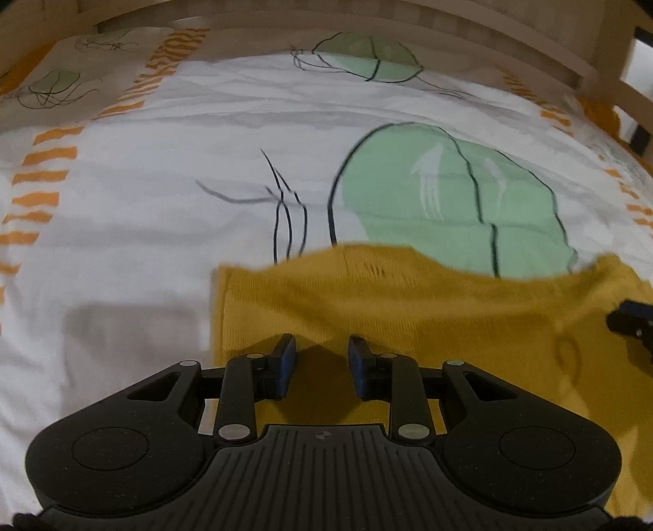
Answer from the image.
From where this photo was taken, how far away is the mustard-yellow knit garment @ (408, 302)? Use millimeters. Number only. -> 173
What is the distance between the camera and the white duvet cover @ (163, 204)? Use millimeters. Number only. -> 214
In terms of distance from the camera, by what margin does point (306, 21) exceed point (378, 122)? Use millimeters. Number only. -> 330
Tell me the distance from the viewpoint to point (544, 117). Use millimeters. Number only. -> 459
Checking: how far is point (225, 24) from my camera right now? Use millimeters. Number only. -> 574
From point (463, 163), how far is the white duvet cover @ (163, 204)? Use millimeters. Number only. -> 267
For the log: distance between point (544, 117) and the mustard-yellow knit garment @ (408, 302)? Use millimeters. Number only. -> 623
